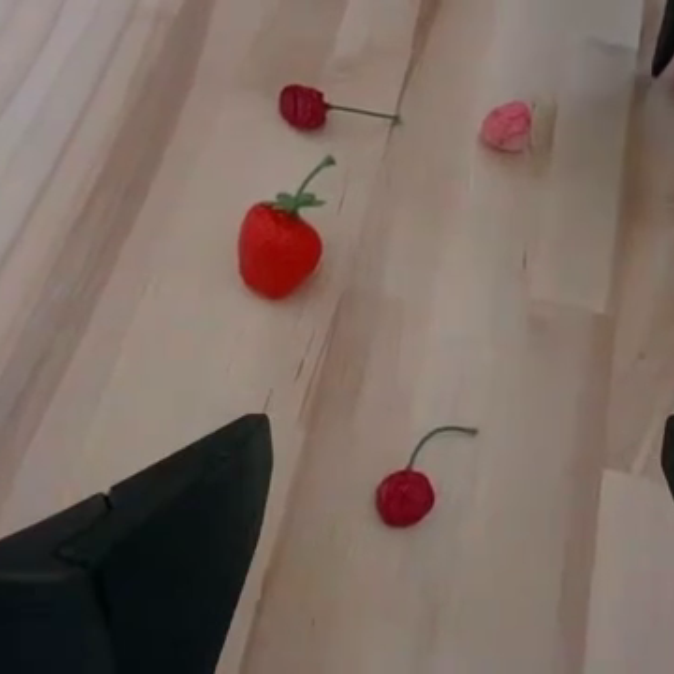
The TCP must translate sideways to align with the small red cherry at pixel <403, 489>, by 1.5 centimeters left.
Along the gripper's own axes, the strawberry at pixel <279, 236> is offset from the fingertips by 7.2 centimeters left, 0.6 centimeters up and 18.0 centimeters forward.
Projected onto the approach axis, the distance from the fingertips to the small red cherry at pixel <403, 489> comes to 12.7 centimeters.
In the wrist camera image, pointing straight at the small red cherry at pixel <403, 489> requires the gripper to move down.
